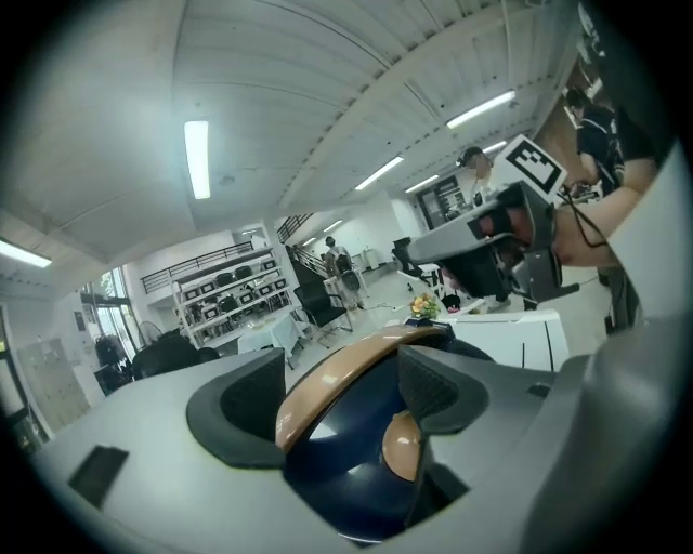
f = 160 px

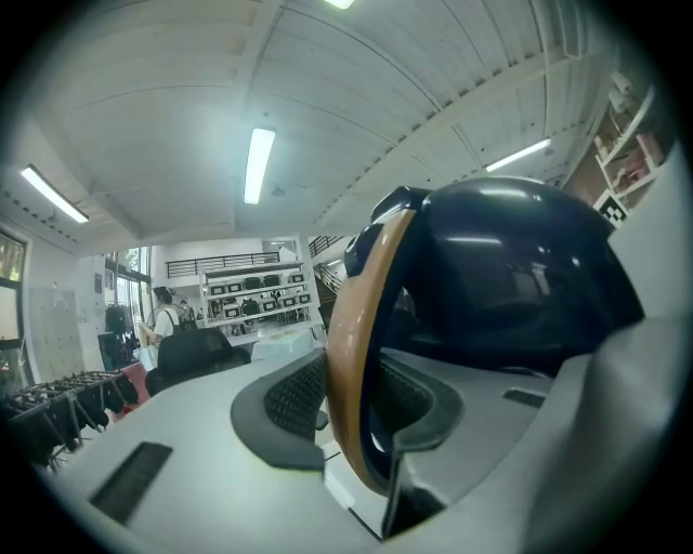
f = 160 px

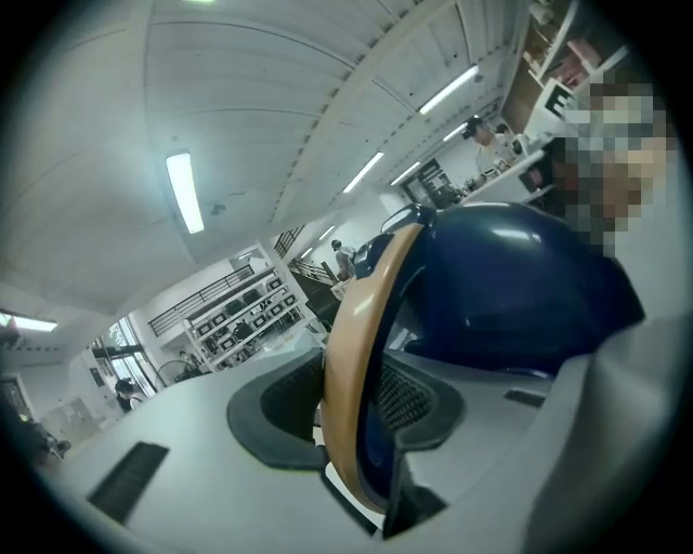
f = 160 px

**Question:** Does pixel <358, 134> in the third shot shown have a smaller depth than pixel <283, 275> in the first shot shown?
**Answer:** Yes.

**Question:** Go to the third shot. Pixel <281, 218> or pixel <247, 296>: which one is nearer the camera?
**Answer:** pixel <247, 296>

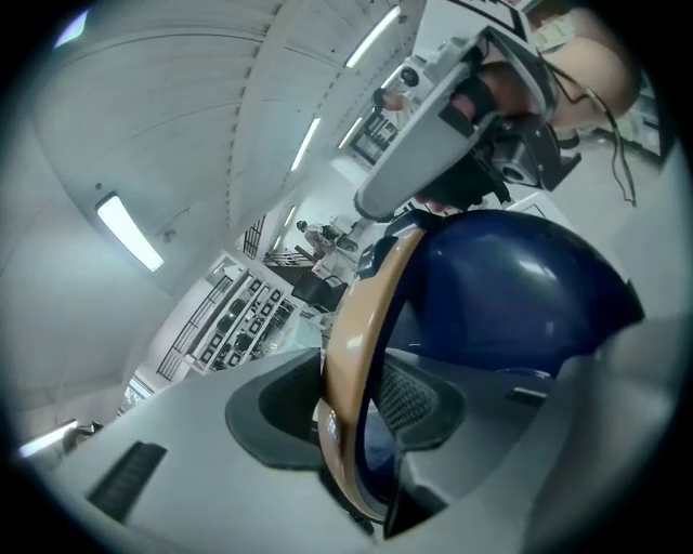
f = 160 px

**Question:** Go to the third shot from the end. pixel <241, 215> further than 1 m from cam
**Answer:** Yes.

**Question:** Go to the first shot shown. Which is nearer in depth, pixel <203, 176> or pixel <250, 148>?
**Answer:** pixel <203, 176>

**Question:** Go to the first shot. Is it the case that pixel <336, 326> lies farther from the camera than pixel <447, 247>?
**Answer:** Yes.

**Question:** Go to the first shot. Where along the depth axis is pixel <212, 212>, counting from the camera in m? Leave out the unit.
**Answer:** 2.46

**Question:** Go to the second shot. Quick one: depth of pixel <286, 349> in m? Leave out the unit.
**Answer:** 1.88

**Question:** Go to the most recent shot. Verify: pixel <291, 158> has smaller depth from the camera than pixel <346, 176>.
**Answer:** Yes.

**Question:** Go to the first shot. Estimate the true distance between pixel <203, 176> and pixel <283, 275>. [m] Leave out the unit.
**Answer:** 2.24

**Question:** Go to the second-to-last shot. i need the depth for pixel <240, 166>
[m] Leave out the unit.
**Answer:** 1.60

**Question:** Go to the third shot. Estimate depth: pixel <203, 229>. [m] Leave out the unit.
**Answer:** 2.11

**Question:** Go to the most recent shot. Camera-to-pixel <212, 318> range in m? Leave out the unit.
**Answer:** 2.31

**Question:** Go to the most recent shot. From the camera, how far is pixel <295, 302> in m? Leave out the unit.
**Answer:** 3.30

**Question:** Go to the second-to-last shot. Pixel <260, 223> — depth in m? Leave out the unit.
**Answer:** 3.26

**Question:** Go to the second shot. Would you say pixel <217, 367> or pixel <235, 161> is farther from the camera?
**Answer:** pixel <235, 161>

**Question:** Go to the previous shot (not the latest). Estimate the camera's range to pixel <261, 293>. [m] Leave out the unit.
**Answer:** 2.80

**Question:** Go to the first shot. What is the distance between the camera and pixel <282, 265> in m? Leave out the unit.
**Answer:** 3.25

